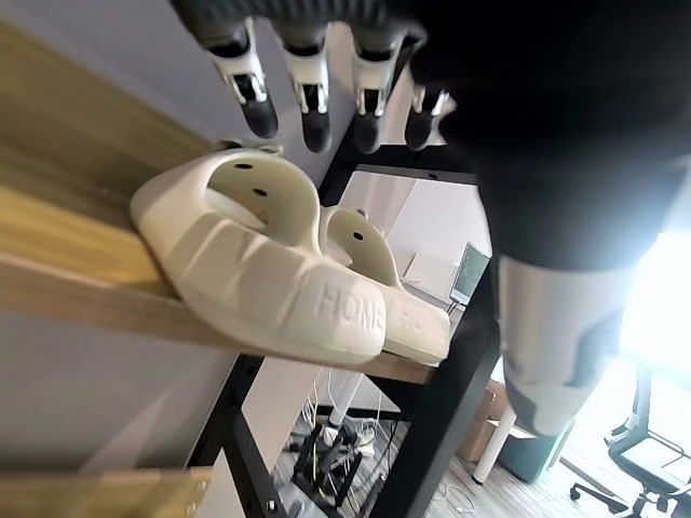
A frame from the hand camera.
**Question:** How far into the scene is the spot at (104, 199), counting from the camera in cm?
**Answer:** ~19.8 cm.

**Question:** Give me the depth of the spot at (53, 41). Report lengths in cm.
**Answer:** ~25.1 cm.

**Question:** Check: the spot at (615, 309) nearer than 3 cm to camera? Reply YES or NO.
**Answer:** NO.

**Question:** Let me know the depth of the spot at (326, 278). Report lengths in cm.
**Answer:** ~12.3 cm.

